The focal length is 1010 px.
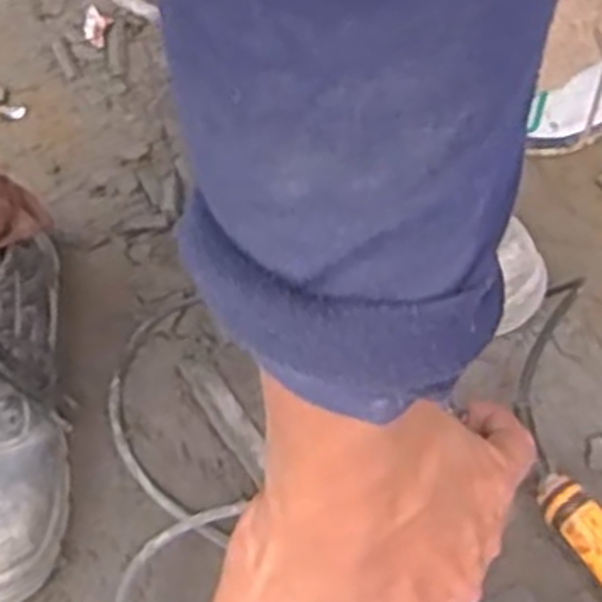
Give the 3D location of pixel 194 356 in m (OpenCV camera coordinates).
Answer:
(-0.079, 0.040, 0.757)

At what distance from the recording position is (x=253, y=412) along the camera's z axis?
731mm

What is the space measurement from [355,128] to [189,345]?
58.3cm

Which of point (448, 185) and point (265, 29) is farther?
point (448, 185)

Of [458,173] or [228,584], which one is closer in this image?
[458,173]

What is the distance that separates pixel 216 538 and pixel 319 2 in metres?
0.55

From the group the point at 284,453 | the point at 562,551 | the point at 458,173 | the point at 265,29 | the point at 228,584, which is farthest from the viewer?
the point at 562,551

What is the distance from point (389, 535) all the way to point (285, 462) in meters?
0.05

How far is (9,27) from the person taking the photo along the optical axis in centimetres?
97.1

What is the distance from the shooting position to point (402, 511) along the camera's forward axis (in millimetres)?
324

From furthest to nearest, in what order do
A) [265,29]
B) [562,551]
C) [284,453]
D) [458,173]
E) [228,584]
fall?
[562,551], [228,584], [284,453], [458,173], [265,29]

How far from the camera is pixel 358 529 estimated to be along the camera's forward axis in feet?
1.04

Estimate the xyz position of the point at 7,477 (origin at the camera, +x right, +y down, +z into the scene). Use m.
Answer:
(-0.183, 0.109, 0.648)

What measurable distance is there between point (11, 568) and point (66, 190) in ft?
1.10

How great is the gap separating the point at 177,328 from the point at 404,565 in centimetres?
44.4

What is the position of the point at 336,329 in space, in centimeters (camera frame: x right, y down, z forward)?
(0.8, 0.6, 23.6)

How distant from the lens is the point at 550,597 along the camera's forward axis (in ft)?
2.15

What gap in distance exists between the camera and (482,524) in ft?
1.23

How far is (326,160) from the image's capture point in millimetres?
199

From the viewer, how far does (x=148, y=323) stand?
2.541ft

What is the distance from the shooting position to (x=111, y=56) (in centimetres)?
92.8

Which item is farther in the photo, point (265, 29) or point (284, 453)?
point (284, 453)

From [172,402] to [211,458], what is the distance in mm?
53
